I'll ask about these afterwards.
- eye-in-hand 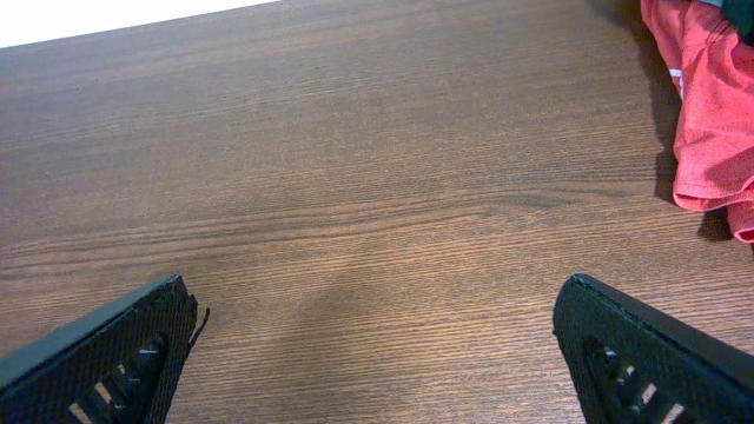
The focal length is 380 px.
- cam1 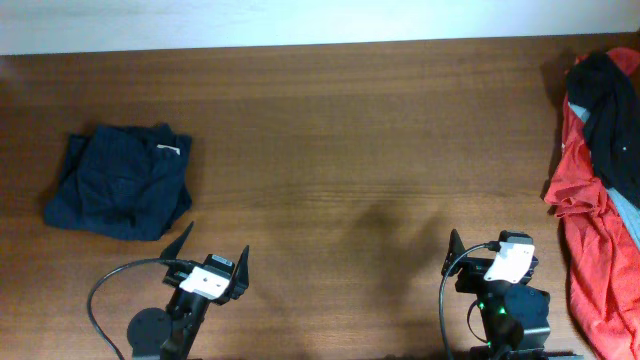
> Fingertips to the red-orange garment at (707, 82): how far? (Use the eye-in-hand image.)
35.9 cm, roughly.
